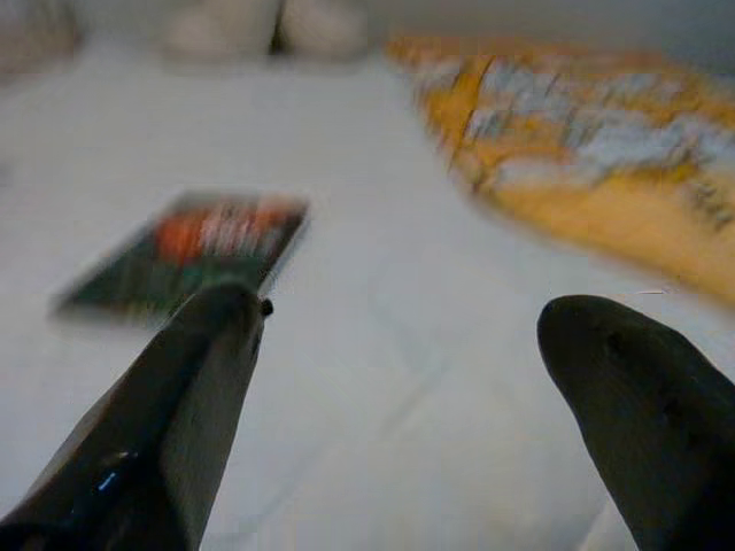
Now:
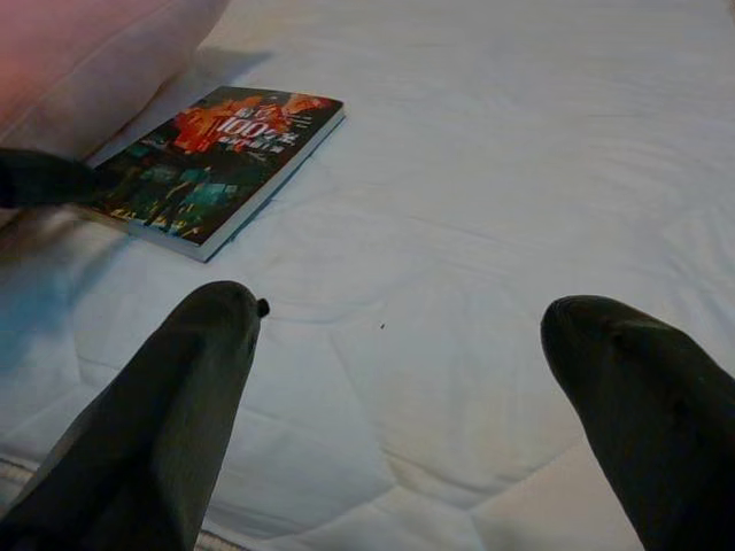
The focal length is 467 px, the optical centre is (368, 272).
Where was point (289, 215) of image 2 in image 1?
[37, 333]
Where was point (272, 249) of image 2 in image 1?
[14, 369]
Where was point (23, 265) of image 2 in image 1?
out of view
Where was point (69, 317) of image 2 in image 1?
out of view
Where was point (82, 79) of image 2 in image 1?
out of view
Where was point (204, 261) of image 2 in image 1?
out of view
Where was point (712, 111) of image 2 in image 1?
[405, 204]
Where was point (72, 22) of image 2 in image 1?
out of view
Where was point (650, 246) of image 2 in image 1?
[356, 307]
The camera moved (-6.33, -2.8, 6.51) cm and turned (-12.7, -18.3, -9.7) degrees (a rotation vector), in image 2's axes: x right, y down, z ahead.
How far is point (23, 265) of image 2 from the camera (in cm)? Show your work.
In image 1: out of view, so can't triangulate
Depth ≈ 30.2 cm
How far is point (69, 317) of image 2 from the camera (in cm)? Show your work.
In image 1: out of view, so can't triangulate
Depth ≈ 27.9 cm
